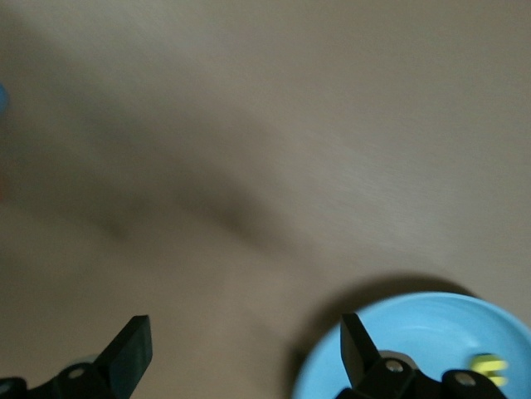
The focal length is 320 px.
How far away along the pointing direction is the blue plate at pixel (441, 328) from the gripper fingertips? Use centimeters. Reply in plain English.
Approx. 8.5 centimetres.
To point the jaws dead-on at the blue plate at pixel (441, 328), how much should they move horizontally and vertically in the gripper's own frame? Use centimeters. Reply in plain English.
Needs 15.2 centimetres right and 5.3 centimetres down to point at the blue plate at pixel (441, 328).
